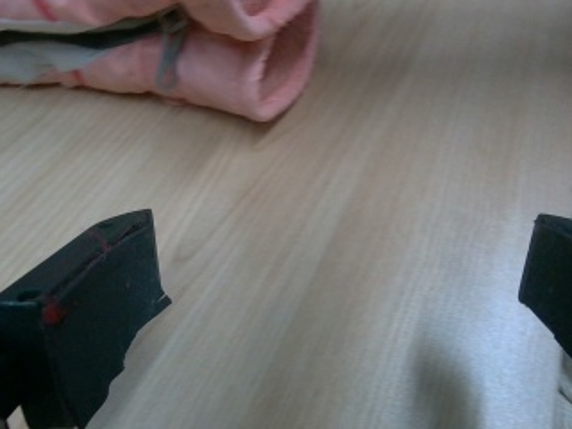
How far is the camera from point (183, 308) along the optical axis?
132mm

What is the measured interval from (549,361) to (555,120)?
11.1 cm

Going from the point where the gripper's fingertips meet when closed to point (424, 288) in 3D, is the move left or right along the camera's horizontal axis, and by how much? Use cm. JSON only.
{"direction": "right", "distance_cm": 3.2}

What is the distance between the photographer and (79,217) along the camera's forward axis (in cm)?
15.8

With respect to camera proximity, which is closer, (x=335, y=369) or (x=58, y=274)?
(x=58, y=274)

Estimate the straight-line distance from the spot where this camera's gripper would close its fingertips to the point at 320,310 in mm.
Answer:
28

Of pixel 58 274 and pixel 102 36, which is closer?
pixel 58 274

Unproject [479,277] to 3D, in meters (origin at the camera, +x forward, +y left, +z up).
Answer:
(0.129, -0.066, -0.022)

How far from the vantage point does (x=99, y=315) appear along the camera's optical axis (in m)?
0.069

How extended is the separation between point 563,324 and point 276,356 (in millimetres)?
77

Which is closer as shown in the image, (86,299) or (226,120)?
(86,299)

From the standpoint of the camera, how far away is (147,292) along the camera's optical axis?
0.085m

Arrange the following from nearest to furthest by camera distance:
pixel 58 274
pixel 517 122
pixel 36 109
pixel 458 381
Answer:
pixel 58 274 < pixel 458 381 < pixel 517 122 < pixel 36 109

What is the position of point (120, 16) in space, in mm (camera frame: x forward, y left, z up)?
(164, 69, 82)

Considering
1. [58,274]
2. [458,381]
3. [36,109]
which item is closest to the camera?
[58,274]

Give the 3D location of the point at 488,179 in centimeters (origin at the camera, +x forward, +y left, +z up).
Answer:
(15.2, -8.2, 1.4)

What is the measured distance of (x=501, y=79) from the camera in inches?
7.34

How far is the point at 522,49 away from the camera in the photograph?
0.199 m

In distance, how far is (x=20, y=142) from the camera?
188 millimetres

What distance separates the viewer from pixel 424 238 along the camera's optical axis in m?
0.139

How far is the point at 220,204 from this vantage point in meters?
0.156

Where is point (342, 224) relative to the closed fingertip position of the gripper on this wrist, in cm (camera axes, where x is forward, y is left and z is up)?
(3.3, -0.6, 0.4)

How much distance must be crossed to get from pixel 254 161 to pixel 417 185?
6.9 centimetres

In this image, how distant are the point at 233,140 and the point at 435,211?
9.2 centimetres

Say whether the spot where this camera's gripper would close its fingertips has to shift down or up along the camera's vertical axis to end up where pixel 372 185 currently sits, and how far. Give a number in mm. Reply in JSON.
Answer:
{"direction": "up", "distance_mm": 19}

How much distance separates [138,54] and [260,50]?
5.7 centimetres
